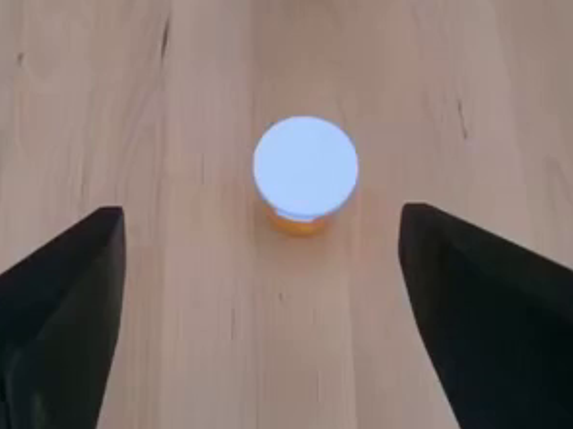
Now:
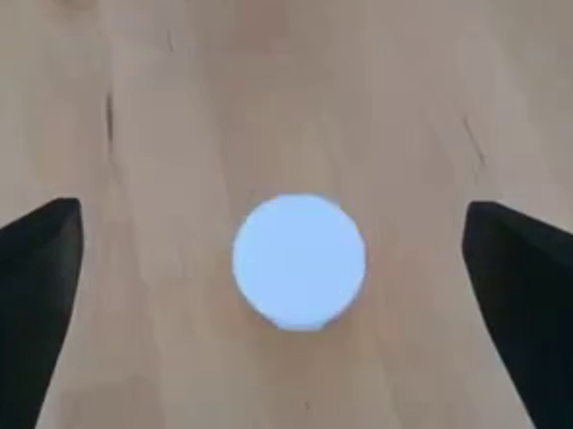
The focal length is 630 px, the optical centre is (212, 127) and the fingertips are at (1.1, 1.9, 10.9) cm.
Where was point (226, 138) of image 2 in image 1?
[259, 71]
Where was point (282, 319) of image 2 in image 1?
[281, 207]
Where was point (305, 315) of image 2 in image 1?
[301, 209]
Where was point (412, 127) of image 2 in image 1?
[414, 95]
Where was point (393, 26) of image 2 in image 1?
[417, 12]
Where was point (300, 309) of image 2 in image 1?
[300, 199]
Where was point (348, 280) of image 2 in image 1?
[343, 186]
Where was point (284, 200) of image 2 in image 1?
[301, 120]
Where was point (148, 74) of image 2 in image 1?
[205, 7]
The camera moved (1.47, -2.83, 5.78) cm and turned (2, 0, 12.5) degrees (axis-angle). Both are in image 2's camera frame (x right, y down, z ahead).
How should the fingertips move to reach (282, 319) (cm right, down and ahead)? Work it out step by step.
In image 1: (281, 207)
Lens distortion: small
Without the rotation = (281, 207) rotated by (-2, 0, -12.5) degrees = (299, 212)
Parallax in y = 212 - 319 = -107 px
Pixels from centre = 212 - 127 = 85 px
Depth = (focal length * move down - pixels from centre * move ahead) / parallax = (630 * (-2.83) - 85 * 5.78) / (-107) = (-1782.9 - 491.3) / (-107) = -2274.2 / (-107) = 21.3 cm
Right of the camera = (x - centre x) * depth / focal length = (282 - 212) * 21.3 / 630 = 2.4 cm
Down from the camera = (y - centre y) * depth / focal length = (319 - 127) * 21.3 / 630 = 6.5 cm
From the fingertips = (right, down, depth) - fingertips = (2.4, 6.5, 21.3) - (1.1, 1.9, 10.9) = (1.3, 4.6, 10.4) cm
Would closing now pinch that exact spot? no
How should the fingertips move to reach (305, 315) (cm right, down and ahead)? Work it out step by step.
In image 1: (301, 209)
Lens distortion: small
Without the rotation = (301, 209) rotated by (-2, 0, -12.5) degrees = (320, 210)
Parallax in y = 210 - 315 = -105 px
Pixels from centre = 210 - 127 = 83 px
Depth = (focal length * move down - pixels from centre * move ahead) / parallax = (630 * (-2.83) - 83 * 5.78) / (-105) = (-1782.9 - 479.74) / (-105) = -2262.64 / (-105) = 21.5 cm
Right of the camera = (x - centre x) * depth / focal length = (305 - 212) * 21.5 / 630 = 3.2 cm
Down from the camera = (y - centre y) * depth / focal length = (315 - 127) * 21.5 / 630 = 6.4 cm
From the fingertips = (right, down, depth) - fingertips = (3.2, 6.4, 21.5) - (1.1, 1.9, 10.9) = (2.1, 4.5, 10.6) cm
Would closing now pinch that exact spot? no
